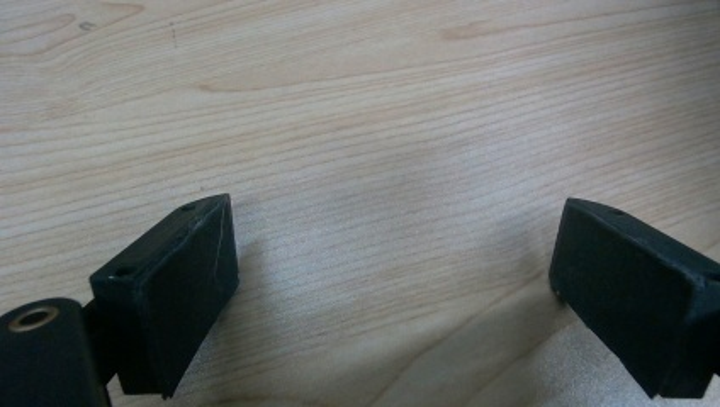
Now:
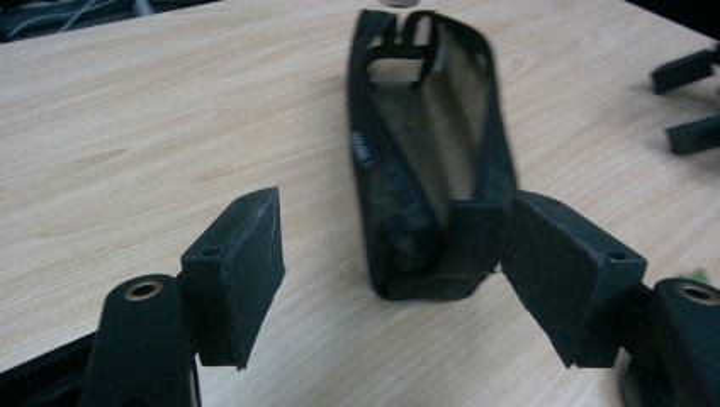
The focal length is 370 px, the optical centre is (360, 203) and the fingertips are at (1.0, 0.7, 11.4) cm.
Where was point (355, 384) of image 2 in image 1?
out of view
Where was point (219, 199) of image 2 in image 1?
[483, 74]
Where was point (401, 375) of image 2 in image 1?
out of view
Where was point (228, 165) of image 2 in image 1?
[491, 20]
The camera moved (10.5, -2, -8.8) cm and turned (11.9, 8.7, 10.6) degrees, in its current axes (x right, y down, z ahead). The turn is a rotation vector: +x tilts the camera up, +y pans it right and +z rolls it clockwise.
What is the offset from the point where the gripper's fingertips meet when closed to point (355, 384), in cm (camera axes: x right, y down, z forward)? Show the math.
In image 1: out of view, so can't triangulate
Depth by eye ≈ 16.7 cm
Right of the camera = (x - centre x) × depth / focal length = (355 - 360) × 16.7 / 370 = -0.2 cm
Down from the camera = (y - centre y) × depth / focal length = (384 - 203) × 16.7 / 370 = 8.2 cm
Offset = (right, down, depth) - fingertips = (-0.2, 8.2, 16.7) - (1.0, 0.7, 11.4) = (-1.2, 7.5, 5.3) cm
Between the fingers? no
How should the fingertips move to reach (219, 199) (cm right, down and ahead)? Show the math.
In image 1: (483, 74)
Lens distortion: small
Corrected for the turn = (483, 74) rotated by (-11.9, -8.7, -10.6) degrees = (402, 144)
Parallax in x = 402 - 219 = 183 px
Pixels from centre = 402 - 360 = 42 px
Depth = (focal length × move right - pixels from centre × move ahead) / parallax = (370 × 10.5 - 42 × (-8.8)) / 183 = (3885 - (-369.6)) / 183 = 4254.6 / 183 = 23.2 cm
Right of the camera = (x - centre x) × depth / focal length = (219 - 360) × 23.2 / 370 = -8.8 cm
Down from the camera = (y - centre y) × depth / focal length = (199 - 203) × 23.2 / 370 = -0.3 cm
Offset = (right, down, depth) - fingertips = (-8.8, -0.3, 23.2) - (1.0, 0.7, 11.4) = (-9.8, -1.0, 11.8) cm
Between the fingers? no
